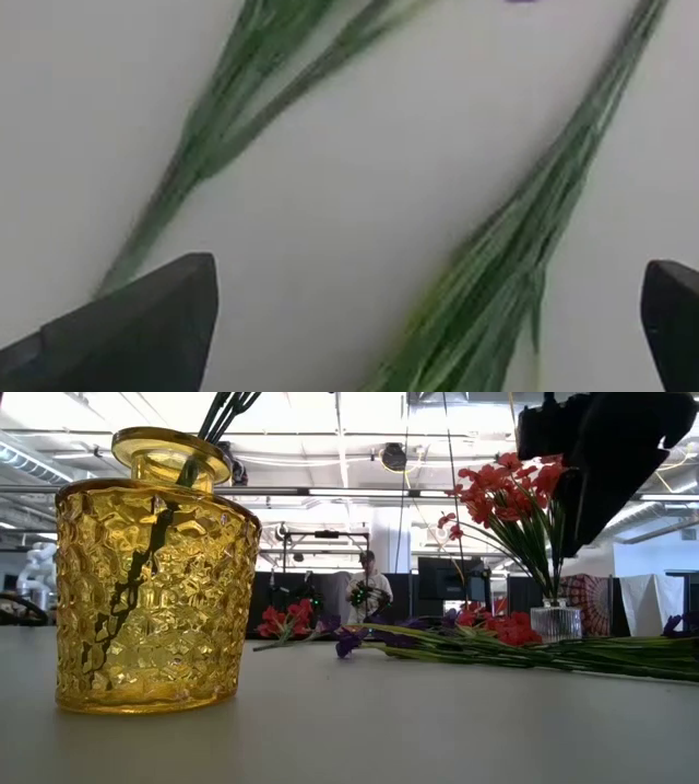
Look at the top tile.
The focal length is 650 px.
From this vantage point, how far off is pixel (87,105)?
The depth is 0.211 metres.
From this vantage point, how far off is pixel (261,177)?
The depth is 0.211 metres.
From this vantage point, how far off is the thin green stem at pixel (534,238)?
The depth is 0.197 metres.
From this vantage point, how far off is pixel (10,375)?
The depth is 0.066 metres.
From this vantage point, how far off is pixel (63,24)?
The depth is 0.210 metres.
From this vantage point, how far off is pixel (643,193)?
The depth is 0.207 metres.
